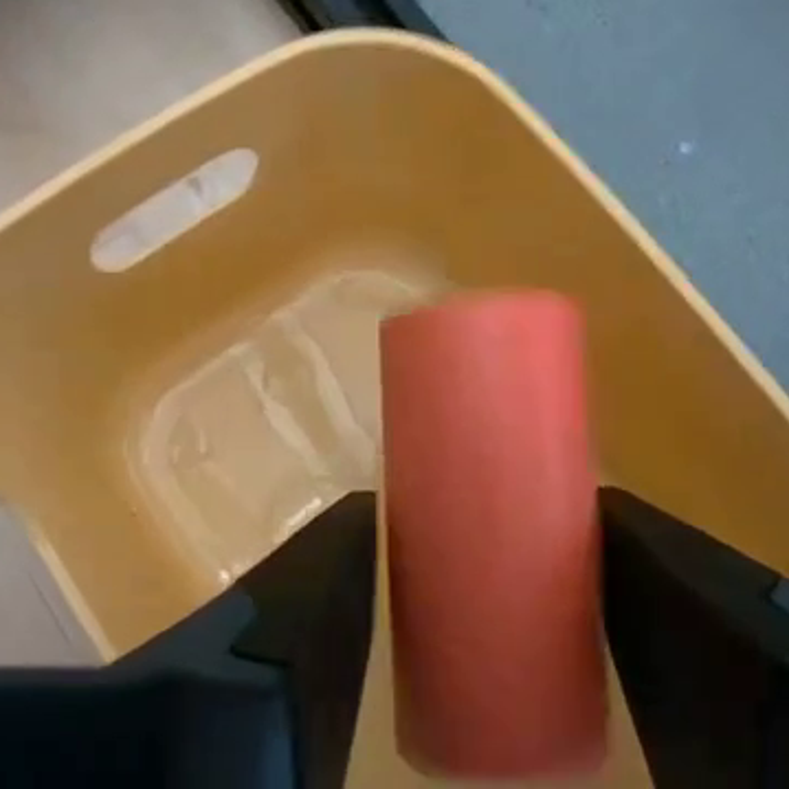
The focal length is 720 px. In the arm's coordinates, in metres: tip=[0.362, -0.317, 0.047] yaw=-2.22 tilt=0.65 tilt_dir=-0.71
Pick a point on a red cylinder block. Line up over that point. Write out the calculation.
Red cylinder block: pixel (489, 526)
Going straight down, the gripper lands at: (487, 516)
Gap right in the picture ≈ -0.002 m
Gap up in the picture ≈ -0.004 m
Picture right, in the arm's axes = (cos(yaw), sin(yaw)) = (cos(-2.22), sin(-2.22)) = (-0.605, -0.797)
Picture up, in the arm's axes = (-sin(yaw), cos(yaw)) = (0.797, -0.605)
Move = gap right × picture right + gap up × picture up = -0.002 × (-0.605, -0.797) + (-0.004) × (0.797, -0.605) = (-0.002, 0.004) m
Target = tip + move = (0.362, -0.317) + (-0.002, 0.004) = (0.360, -0.313) m
Length of the move = √((-0.002)² + 0.004²) = 0.004 m
Lined up before the move (within 0.02 m)? 0.004 < 0.02, so yes
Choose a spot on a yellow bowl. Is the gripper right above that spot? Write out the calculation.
Yellow bowl: pixel (38, 328)
Going straight down, the gripper lands at: (487, 516)
Gap right in the picture ≈ -0.074 m
Gap up in the picture ≈ 0.031 m
Picture right, in the arm's axes = (cos(yaw), sin(yaw)) = (cos(-2.22), sin(-2.22)) = (-0.605, -0.797)
Picture up, in the arm's axes = (-sin(yaw), cos(yaw)) = (0.797, -0.605)
Move = gap right × picture right + gap up × picture up = -0.074 × (-0.605, -0.797) + 0.031 × (0.797, -0.605) = (0.069, 0.040) m
Target = tip + move = (0.362, -0.317) + (0.069, 0.040) = (0.431, -0.277) m
Length of the move = √(0.069² + 0.040²) = 0.080 m
Lined up (within 0.02 m)? 0.080 ≥ 0.02, so no
